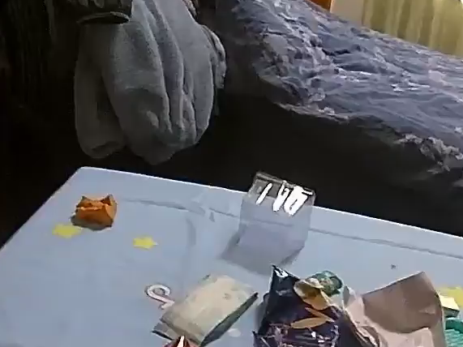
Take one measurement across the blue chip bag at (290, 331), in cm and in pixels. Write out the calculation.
True size ≈ 6.2 cm
Endpoints: (260, 323), (337, 345)
Size in the image = √((337 - 260)² + (345 - 323)²) = 80 px
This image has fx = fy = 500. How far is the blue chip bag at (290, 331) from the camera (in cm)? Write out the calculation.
Distance = focal length × true size / size in the image = 500 × 6.2 / 80 = 38.8 cm
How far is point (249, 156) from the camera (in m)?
1.040
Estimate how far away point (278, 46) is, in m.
0.966
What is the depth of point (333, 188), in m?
0.902
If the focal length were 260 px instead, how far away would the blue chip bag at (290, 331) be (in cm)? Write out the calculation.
Distance = focal length × true size / size in the image = 260 × 6.2 / 80 = 20.1 cm
